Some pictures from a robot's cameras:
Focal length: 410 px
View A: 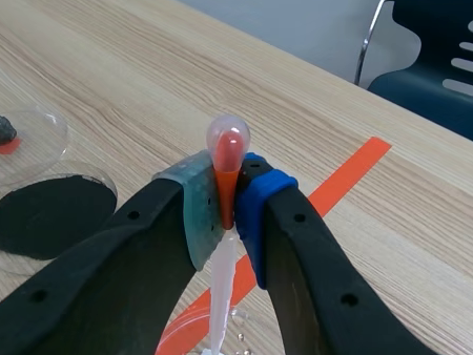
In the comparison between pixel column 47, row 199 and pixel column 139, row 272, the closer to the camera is pixel column 139, row 272.
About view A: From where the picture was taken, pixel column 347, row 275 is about 71 mm away.
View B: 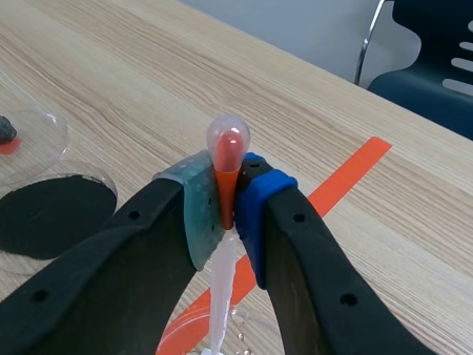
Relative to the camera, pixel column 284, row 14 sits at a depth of 1036 mm.
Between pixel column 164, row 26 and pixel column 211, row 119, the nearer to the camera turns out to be pixel column 211, row 119.
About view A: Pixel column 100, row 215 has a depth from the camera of 296 mm.
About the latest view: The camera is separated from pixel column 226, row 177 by 116 mm.
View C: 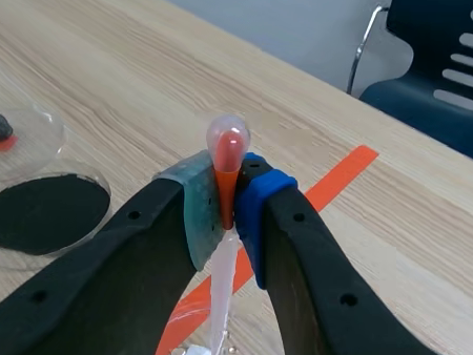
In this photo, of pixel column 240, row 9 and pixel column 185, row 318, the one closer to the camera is pixel column 185, row 318.
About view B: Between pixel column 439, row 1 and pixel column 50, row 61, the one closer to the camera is pixel column 50, row 61.
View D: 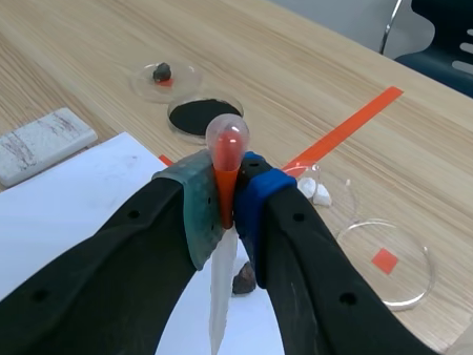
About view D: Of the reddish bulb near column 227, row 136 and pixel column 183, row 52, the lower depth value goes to the reddish bulb near column 227, row 136.
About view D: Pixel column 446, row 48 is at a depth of 1121 mm.
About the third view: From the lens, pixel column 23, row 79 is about 418 mm away.
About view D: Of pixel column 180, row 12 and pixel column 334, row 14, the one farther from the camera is pixel column 334, row 14.
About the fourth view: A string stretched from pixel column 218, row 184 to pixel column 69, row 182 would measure 348 mm.
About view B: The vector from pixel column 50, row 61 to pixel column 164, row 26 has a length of 142 mm.
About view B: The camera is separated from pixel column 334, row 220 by 302 mm.
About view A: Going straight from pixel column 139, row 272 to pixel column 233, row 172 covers 41 mm.
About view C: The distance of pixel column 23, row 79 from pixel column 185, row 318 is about 305 mm.
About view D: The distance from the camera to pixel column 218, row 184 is 118 mm.
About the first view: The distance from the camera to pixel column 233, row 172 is 115 mm.
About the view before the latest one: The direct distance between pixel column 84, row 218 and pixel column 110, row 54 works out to 239 mm.
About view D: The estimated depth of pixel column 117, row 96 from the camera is 526 mm.
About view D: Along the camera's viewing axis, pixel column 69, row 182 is 426 mm out.
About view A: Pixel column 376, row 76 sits 1086 mm from the camera.
